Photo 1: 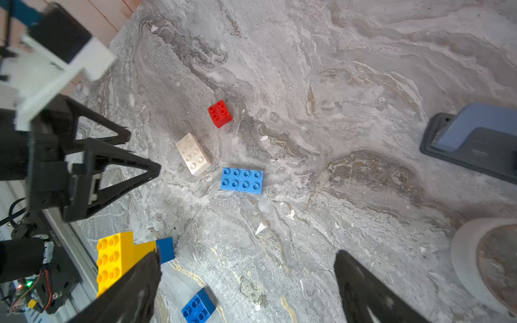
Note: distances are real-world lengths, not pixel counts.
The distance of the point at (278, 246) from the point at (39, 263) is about 16.6 inches.
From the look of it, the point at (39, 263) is 12.6 inches from the camera.
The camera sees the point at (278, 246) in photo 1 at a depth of 10.3 inches.
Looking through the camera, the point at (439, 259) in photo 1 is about 8.6 inches away.
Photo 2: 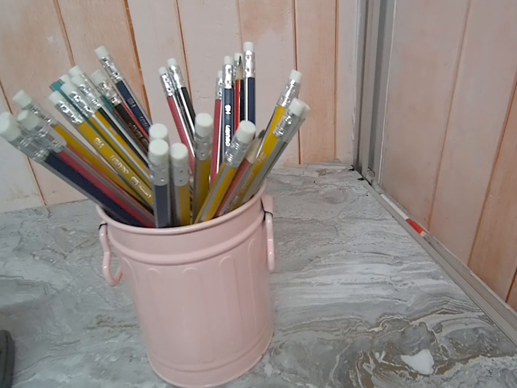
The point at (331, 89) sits 19.1 inches from the camera.
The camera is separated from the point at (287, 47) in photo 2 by 18.1 inches.
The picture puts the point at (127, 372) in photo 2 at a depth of 10.9 inches.
